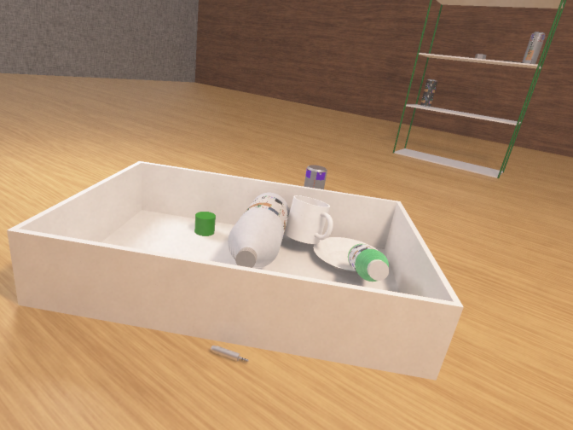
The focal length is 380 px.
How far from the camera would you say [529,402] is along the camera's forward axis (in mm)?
511

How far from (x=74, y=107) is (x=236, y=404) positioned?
2121 millimetres

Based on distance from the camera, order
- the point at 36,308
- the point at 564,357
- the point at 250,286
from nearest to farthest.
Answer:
the point at 250,286 → the point at 36,308 → the point at 564,357

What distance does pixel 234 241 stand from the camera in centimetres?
60.0

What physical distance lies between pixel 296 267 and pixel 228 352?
27.9 centimetres

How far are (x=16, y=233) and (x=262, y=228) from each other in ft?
1.114

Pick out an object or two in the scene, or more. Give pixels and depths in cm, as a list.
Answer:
- mug (308,220): 77.3 cm
- bottle (259,231): 60.0 cm
- cylinder (205,223): 80.7 cm
- plug (227,353): 49.9 cm

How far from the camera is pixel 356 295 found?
1.592ft

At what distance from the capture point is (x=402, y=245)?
746 millimetres

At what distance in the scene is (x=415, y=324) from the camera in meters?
0.493

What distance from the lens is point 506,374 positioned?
0.554m

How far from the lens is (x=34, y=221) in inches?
20.92

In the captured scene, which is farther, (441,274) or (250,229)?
(250,229)

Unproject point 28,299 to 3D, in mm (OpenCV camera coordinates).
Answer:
(-370, 121, 532)

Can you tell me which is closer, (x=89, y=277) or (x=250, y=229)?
(x=89, y=277)

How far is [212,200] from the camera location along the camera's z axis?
0.875 m

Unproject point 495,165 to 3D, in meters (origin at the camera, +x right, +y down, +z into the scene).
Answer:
(1.129, -0.264, 2.085)

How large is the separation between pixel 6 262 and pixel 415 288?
0.691 metres
